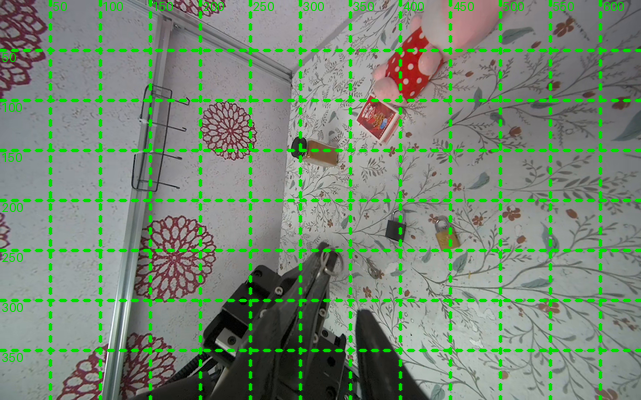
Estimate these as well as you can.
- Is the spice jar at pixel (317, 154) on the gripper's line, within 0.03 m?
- no
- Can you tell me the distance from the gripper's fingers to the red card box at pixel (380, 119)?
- ~0.388 m
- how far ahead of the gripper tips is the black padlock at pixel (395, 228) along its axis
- ~0.250 m
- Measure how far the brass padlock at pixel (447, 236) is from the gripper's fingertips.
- ~0.282 m
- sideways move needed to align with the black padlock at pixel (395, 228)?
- 0.132 m to the right
